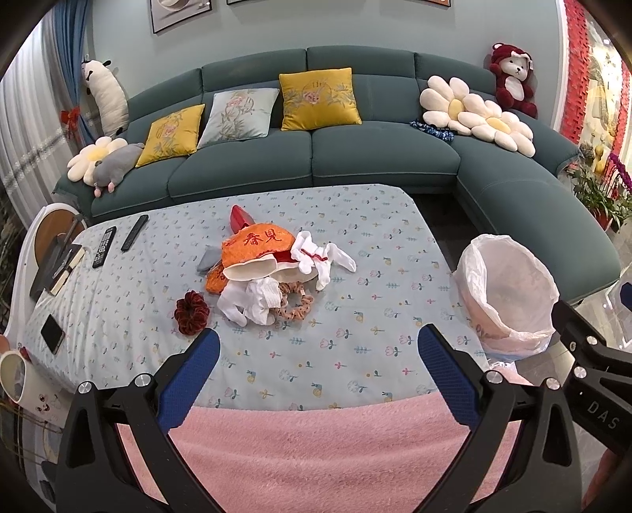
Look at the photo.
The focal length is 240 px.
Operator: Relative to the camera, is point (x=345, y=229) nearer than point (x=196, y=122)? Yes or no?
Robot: yes
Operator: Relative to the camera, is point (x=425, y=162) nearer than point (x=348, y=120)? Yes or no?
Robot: yes
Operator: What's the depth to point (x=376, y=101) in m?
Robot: 1.212 m
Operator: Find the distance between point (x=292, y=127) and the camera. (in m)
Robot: 1.182 m
